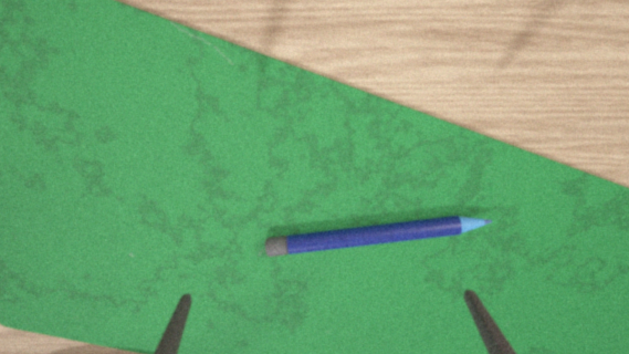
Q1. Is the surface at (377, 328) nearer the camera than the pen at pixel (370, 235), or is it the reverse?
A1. the pen at pixel (370, 235)

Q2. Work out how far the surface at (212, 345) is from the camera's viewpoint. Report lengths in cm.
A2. 27.9 cm

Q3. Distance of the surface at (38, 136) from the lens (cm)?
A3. 19.0 cm

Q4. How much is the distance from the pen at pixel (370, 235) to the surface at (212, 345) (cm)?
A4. 14.8 cm

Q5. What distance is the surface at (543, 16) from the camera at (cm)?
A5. 17.2 cm

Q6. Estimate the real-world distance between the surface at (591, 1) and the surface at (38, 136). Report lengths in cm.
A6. 25.6 cm

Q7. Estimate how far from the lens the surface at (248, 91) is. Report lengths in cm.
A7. 18.3 cm

